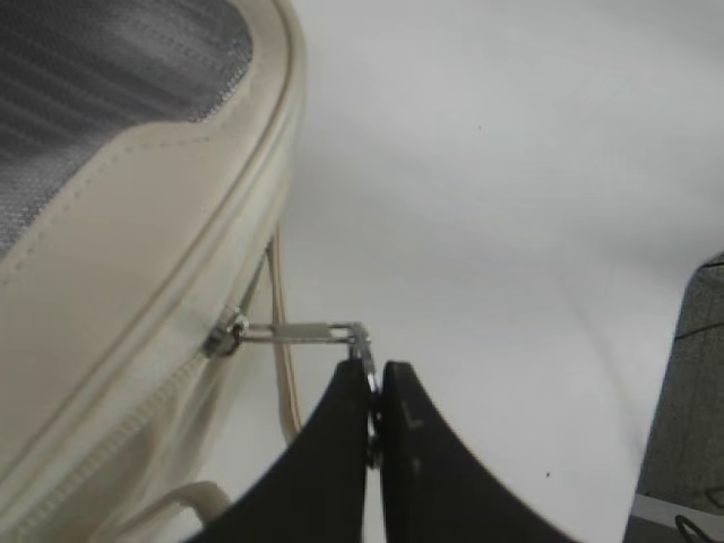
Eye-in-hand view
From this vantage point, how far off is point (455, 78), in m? 0.322m
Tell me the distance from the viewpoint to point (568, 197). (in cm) 29.4cm
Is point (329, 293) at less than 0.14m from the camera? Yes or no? No
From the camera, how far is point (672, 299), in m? 0.274m
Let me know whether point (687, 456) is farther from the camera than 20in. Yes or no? Yes
